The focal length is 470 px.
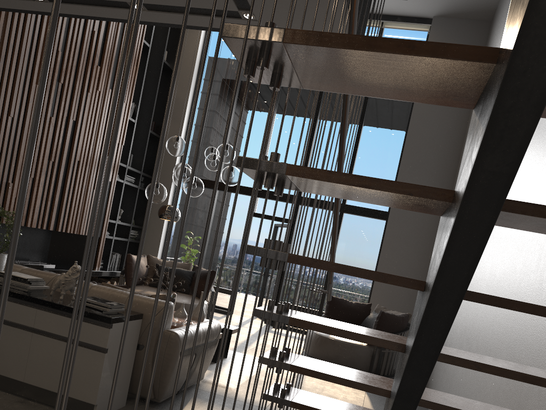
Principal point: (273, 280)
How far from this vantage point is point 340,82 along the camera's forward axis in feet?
3.61

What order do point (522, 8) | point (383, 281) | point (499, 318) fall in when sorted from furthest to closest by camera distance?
point (499, 318), point (383, 281), point (522, 8)

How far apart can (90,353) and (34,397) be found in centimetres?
56

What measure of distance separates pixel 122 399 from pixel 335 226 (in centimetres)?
208

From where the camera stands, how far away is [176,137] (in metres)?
5.37

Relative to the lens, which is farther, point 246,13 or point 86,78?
point 86,78

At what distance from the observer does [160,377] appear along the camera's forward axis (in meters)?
3.45

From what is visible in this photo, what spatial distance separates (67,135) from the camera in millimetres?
6618

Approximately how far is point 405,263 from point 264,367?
3915mm

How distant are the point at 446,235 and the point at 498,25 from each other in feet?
24.0

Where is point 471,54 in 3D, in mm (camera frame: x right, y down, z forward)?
(371, -423, 872)

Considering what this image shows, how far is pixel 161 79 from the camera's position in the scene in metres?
9.33

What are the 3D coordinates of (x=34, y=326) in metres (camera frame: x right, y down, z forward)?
(-1.62, 0.31, 3.17)

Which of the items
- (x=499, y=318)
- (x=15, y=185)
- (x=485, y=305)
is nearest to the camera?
(x=499, y=318)

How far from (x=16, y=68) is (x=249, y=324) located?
5142 millimetres

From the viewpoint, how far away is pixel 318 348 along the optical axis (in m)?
6.50

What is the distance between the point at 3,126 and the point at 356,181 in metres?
5.82

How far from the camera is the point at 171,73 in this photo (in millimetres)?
9282

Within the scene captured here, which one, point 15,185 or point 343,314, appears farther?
point 343,314

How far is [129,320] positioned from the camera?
10.6 ft

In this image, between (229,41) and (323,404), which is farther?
(323,404)

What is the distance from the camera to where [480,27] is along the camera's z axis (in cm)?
796

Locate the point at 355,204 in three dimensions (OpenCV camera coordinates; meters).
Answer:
(1.54, -1.43, 8.73)
